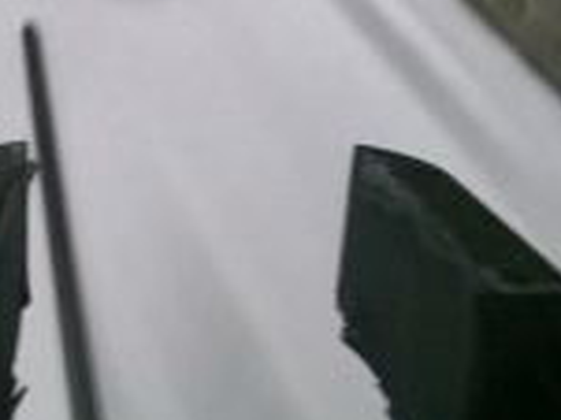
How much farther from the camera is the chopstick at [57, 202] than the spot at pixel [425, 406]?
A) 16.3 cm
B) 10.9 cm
B) 10.9 cm
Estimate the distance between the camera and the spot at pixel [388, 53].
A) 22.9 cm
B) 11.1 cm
A) 22.9 cm
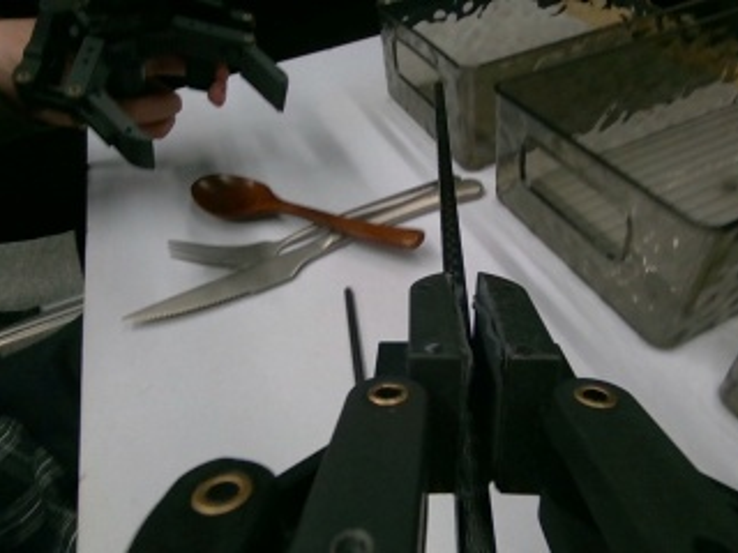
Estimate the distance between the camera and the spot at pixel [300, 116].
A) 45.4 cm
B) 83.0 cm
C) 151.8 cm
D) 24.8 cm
A) 45.4 cm
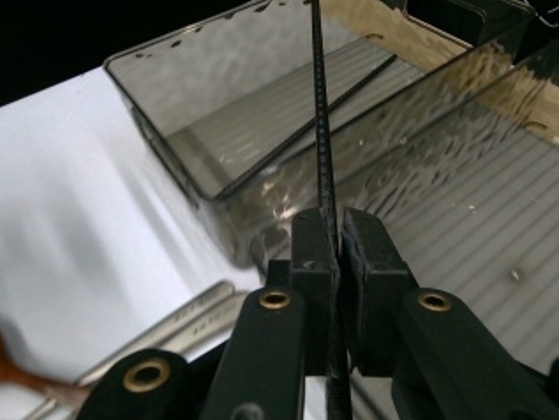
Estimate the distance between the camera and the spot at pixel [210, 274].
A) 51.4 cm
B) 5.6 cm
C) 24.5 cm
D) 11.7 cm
C) 24.5 cm
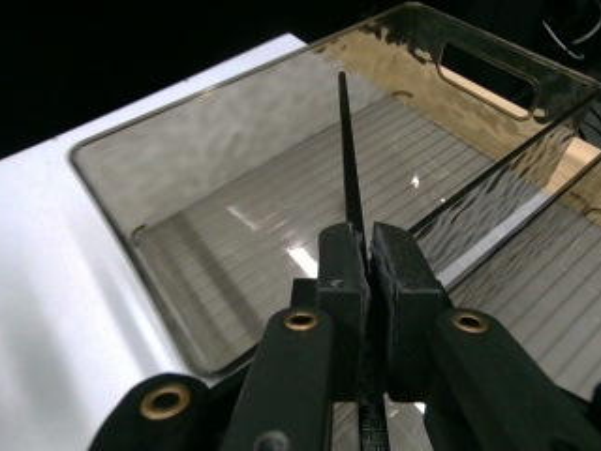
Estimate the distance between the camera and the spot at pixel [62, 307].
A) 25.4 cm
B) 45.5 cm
A) 25.4 cm
